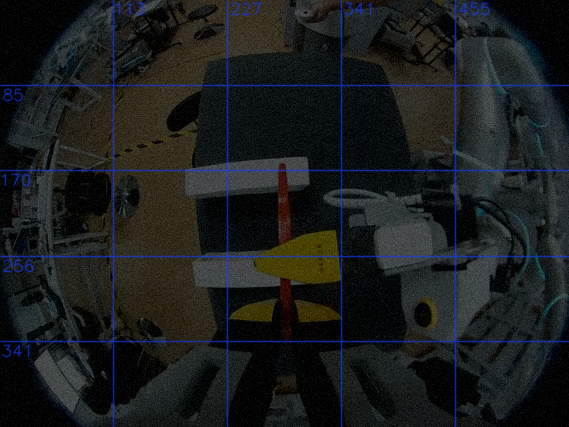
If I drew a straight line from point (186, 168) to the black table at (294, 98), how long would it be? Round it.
106 centimetres
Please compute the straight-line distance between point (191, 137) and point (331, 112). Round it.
116 centimetres
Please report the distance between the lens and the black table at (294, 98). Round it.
49 centimetres
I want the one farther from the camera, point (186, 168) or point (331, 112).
Point (186, 168)
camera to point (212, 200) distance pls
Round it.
49 centimetres
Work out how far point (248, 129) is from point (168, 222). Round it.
112 centimetres
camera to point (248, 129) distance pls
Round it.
49 centimetres
